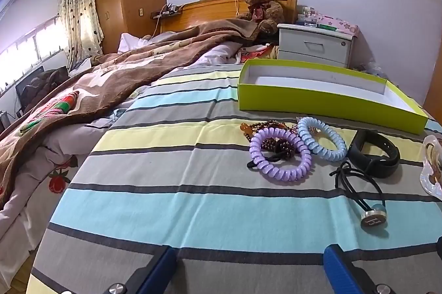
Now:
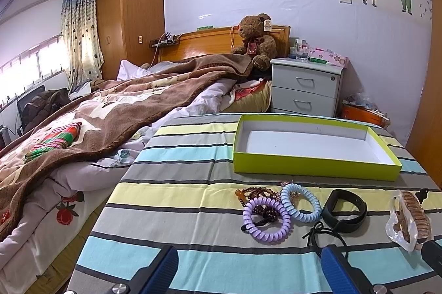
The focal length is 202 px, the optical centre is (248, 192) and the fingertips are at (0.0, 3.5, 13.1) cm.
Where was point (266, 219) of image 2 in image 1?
[280, 155]
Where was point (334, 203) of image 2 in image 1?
[361, 145]
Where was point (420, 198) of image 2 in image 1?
out of view
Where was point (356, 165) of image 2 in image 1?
[381, 108]
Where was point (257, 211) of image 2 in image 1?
[268, 146]
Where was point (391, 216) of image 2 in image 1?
[425, 166]
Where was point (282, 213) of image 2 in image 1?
[299, 148]
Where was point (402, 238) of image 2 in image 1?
[441, 191]
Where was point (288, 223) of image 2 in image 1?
[308, 159]
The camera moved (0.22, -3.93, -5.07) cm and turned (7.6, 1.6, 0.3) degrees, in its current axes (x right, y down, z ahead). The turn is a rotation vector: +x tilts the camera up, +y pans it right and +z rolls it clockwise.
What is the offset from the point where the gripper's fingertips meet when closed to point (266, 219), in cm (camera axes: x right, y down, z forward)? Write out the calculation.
Match in image 1: (280, 155)
Lens distortion: small
With the camera's turn undone = (280, 155) rotated by (-7.6, -1.6, -0.3) degrees = (274, 182)
Disparity in y = 182 - 219 = -37 px
Pixels from centre = 182 - 192 = -10 px
Depth = (focal length × move down - pixels from centre × move ahead) / disparity = (202 × (-3.93) - (-10) × (-5.07)) / (-37) = (-793.86 - 50.7) / (-37) = -844.56 / (-37) = 22.8 cm
Right of the camera ≈ 2.1 cm
Down from the camera ≈ 3.2 cm
From the fingertips = (right, down, depth) - fingertips = (2.1, 3.2, 22.8) - (0.0, 3.5, 13.1) = (2.1, -0.3, 9.7) cm
Is that point where the fingertips would close? no
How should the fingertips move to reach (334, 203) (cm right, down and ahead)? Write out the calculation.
Match in image 1: (361, 145)
Lens distortion: too large to triangulate
Depth by eye ≈ 22.8 cm
Right of the camera ≈ 10.4 cm
Down from the camera ≈ 1.4 cm
From the fingertips = (right, down, depth) - fingertips = (10.4, 1.4, 22.8) - (0.0, 3.5, 13.1) = (10.4, -2.1, 9.7) cm
Is that point where the fingertips would close? no
